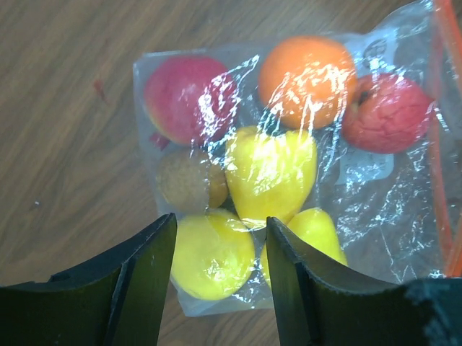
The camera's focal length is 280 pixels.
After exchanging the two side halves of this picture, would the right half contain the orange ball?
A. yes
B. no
B.

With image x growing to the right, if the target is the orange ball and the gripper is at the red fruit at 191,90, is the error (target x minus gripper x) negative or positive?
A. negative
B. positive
B.

